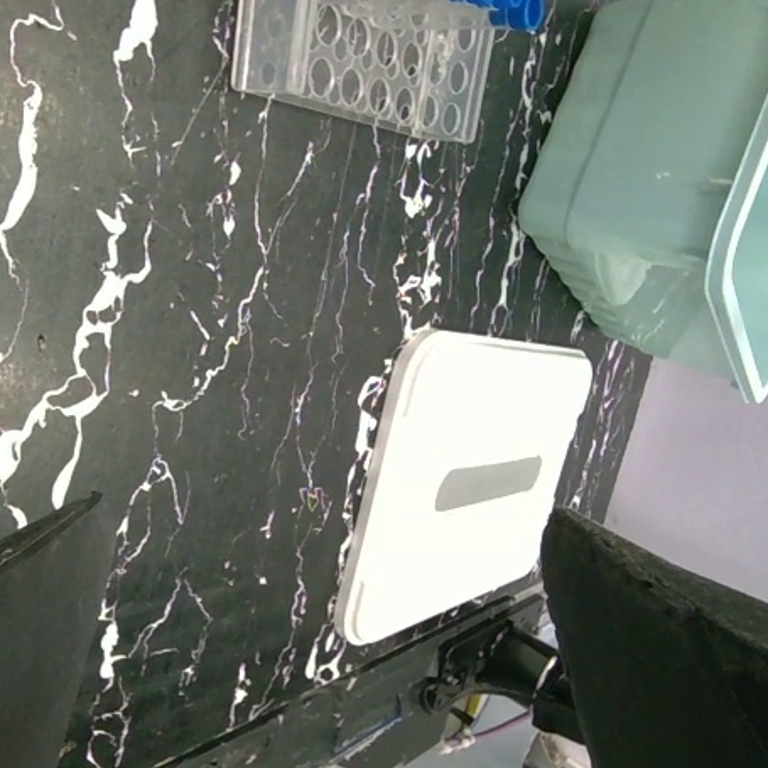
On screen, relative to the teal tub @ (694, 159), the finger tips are lower.
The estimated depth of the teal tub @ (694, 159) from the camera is 40.8 centimeters.
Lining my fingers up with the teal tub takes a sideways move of 20.7 centimeters right.
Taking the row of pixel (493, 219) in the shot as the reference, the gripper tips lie below it.
